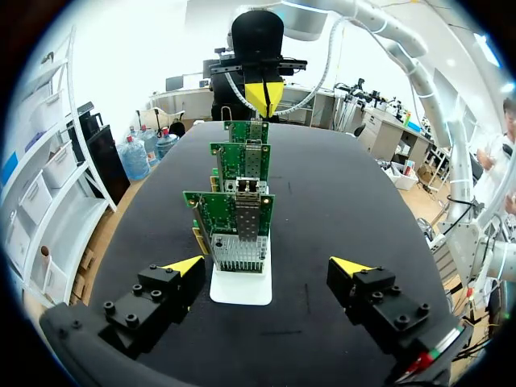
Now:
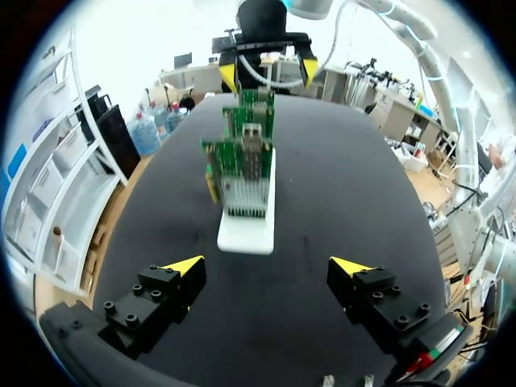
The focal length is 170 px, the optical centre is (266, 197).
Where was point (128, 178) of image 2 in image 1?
[117, 204]
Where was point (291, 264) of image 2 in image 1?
[291, 312]
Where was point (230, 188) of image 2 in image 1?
[222, 243]
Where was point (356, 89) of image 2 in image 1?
[344, 112]
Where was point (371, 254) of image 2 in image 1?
hidden
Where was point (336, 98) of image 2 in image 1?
[324, 121]
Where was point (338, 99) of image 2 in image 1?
[326, 122]
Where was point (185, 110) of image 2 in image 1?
[174, 136]
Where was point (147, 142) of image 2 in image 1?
[136, 167]
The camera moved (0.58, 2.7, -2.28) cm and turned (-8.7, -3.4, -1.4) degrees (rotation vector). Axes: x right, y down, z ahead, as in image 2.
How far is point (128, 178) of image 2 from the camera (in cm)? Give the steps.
Match in image 1: (117, 204)
Lens distortion: too large to triangulate
Depth by eye ≈ 126.6 cm
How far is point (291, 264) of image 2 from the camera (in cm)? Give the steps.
Match in image 1: (291, 312)
Lens distortion: too large to triangulate
Depth by eye ≈ 22.0 cm
